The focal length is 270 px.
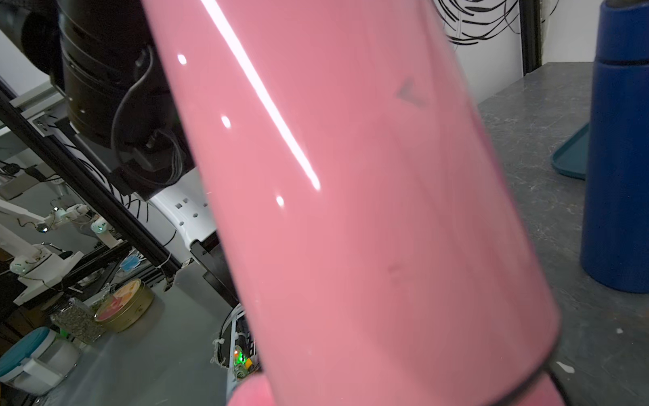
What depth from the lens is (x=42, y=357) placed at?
0.504 metres

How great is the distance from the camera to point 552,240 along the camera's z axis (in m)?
0.293

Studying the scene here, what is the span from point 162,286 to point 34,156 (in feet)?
1.234

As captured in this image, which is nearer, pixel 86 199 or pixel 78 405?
pixel 78 405

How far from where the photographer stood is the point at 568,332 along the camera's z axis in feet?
0.731

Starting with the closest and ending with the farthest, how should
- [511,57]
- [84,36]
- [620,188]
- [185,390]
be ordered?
[84,36] < [620,188] < [185,390] < [511,57]

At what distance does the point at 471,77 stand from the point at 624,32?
0.598m

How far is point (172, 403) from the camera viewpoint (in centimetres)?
36.7

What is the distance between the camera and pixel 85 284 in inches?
36.60

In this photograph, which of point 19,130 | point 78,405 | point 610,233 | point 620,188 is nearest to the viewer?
point 620,188

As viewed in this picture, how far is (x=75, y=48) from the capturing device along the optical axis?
0.473 feet

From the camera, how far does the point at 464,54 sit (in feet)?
2.130

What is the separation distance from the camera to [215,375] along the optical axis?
368 mm

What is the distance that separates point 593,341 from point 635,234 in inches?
3.47

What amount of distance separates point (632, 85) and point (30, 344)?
0.840m

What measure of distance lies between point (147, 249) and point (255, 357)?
419mm

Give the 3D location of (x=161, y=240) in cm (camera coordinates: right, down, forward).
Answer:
(-37.3, 8.0, 64.7)

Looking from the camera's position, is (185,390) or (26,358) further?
(26,358)

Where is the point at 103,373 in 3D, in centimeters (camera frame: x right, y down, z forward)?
(-38.4, 27.8, 49.0)

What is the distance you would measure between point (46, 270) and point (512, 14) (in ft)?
5.060

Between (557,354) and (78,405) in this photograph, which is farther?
(78,405)

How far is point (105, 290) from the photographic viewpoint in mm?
653

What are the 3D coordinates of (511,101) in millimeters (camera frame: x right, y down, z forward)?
(406, -205, 567)
